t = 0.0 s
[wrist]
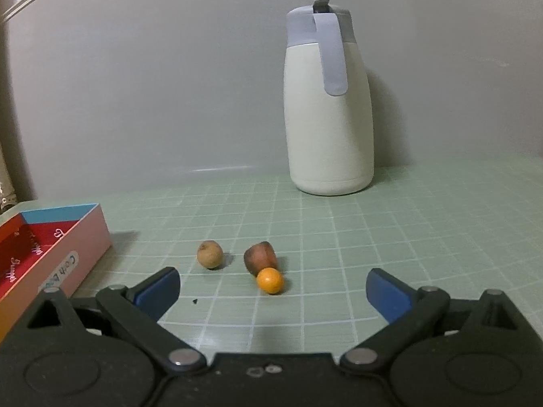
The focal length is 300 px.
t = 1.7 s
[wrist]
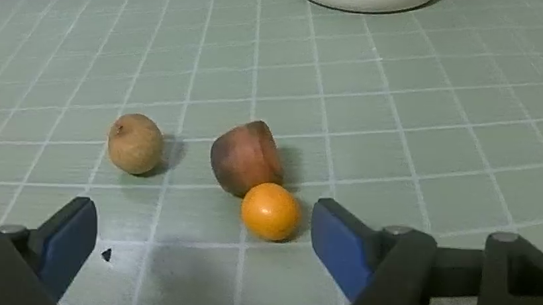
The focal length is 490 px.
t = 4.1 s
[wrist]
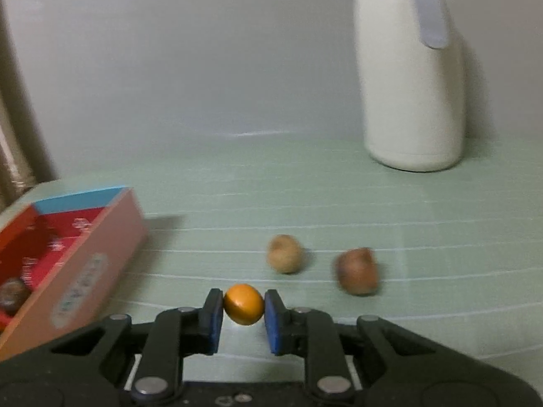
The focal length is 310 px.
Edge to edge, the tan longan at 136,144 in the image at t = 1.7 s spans one inch.
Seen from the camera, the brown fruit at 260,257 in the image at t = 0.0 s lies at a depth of ten inches.
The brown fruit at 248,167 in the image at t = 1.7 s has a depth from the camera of seven inches.
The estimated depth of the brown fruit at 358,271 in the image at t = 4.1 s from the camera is seven inches.
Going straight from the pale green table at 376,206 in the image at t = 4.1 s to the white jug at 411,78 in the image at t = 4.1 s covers five inches.
